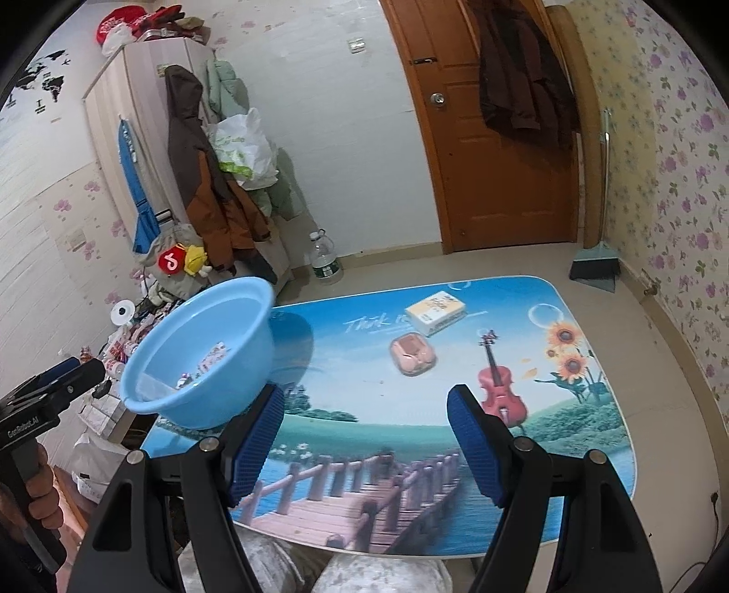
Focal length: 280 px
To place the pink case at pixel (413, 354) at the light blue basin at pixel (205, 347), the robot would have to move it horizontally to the left in the image.
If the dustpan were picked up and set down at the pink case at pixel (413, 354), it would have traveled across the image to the left.
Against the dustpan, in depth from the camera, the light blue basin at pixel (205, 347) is closer.
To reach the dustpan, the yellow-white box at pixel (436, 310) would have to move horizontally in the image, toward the right.
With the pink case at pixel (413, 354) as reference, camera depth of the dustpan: farther.
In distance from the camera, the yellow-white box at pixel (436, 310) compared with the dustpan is closer.
